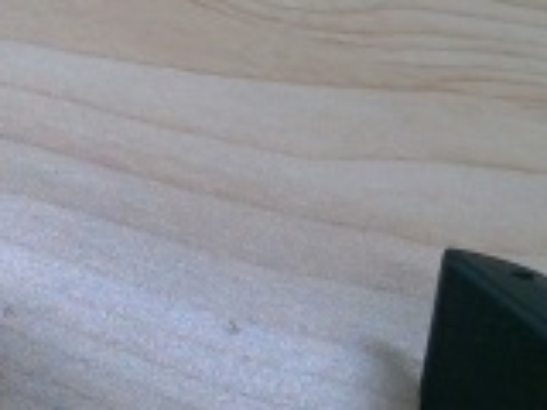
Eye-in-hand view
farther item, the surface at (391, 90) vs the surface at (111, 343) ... The surface at (391, 90).
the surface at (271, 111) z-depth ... 13.3 cm.
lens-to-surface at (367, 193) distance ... 12.6 cm.
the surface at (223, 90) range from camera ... 13.4 cm.
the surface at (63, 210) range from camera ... 11.5 cm.
